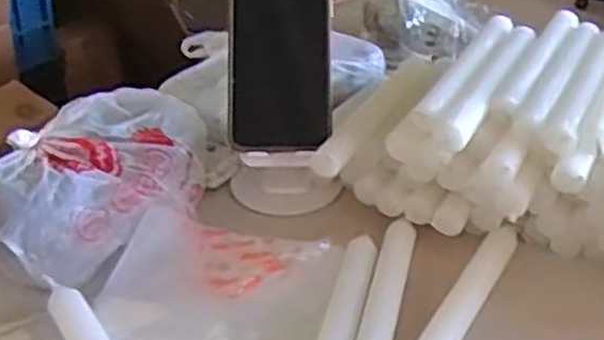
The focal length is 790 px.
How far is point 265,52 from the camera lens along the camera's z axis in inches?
25.36

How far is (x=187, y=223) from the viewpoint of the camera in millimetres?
606

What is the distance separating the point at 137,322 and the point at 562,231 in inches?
12.54

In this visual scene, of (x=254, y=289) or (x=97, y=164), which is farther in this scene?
(x=97, y=164)

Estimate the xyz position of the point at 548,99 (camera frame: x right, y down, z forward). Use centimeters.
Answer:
(18.1, -5.1, 57.7)

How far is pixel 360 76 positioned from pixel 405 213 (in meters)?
0.24

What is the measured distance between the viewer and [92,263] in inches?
22.97

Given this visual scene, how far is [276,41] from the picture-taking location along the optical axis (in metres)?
0.65

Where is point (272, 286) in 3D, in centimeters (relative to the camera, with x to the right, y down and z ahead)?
(-2.1, 8.0, 55.5)

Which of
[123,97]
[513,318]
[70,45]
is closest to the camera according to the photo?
[513,318]

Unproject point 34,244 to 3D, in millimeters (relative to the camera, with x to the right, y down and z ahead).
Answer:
(-187, 52, 563)

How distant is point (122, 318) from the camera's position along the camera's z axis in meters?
0.55

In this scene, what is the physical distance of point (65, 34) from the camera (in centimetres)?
246.9

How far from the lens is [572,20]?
709 millimetres

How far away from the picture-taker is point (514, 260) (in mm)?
599

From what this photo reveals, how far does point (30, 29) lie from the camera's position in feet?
7.13

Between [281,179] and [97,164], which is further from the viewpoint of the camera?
[281,179]

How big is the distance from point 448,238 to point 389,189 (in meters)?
0.06

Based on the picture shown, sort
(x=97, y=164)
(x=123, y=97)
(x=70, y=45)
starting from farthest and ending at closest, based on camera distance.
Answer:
1. (x=70, y=45)
2. (x=123, y=97)
3. (x=97, y=164)

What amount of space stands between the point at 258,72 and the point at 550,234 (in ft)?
0.85

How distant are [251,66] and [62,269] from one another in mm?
213

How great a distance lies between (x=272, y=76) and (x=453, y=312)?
0.783 feet

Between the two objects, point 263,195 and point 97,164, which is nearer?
point 97,164
